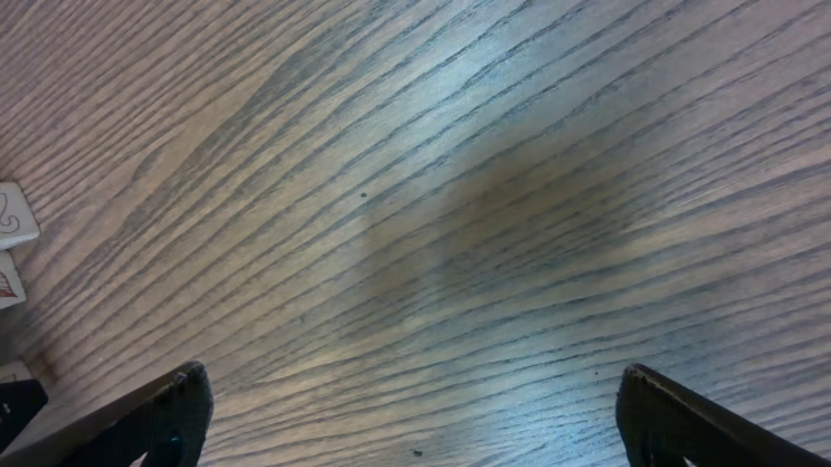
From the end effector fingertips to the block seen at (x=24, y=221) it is 0.23 metres.
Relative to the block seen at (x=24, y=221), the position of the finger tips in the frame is lower.
